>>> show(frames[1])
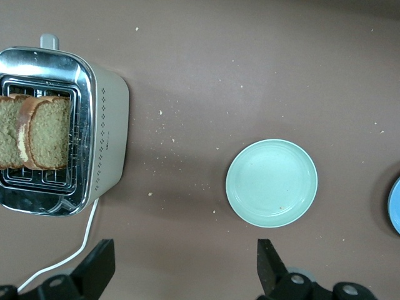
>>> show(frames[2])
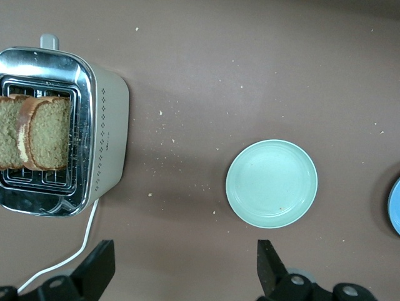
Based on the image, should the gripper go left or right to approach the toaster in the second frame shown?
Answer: left
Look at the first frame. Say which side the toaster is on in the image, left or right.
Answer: left
